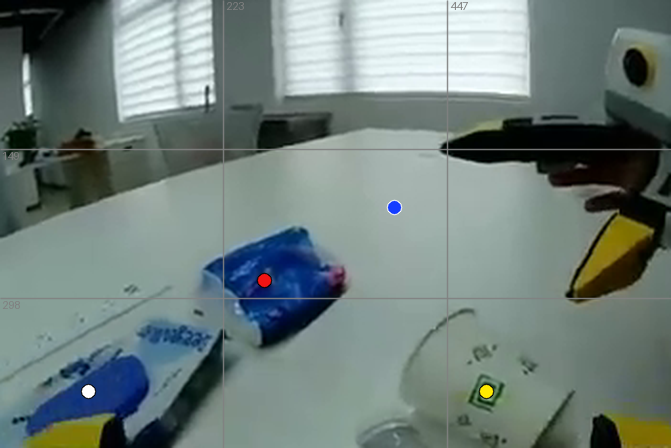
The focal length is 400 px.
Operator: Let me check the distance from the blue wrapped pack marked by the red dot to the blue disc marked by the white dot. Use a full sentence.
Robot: In the real scene, the blue wrapped pack marked by the red dot and the blue disc marked by the white dot are separated by 17.5 centimetres, point to point.
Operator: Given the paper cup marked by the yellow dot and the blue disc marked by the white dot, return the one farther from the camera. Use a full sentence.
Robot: When the paper cup marked by the yellow dot and the blue disc marked by the white dot are compared by camera distance, the farther is the blue disc.
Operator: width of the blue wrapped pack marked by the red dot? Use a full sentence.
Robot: The estimated width of the blue wrapped pack marked by the red dot is 8.7 centimetres.
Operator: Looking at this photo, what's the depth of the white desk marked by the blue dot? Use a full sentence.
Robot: From the lens, the white desk marked by the blue dot is about 65.4 centimetres away.
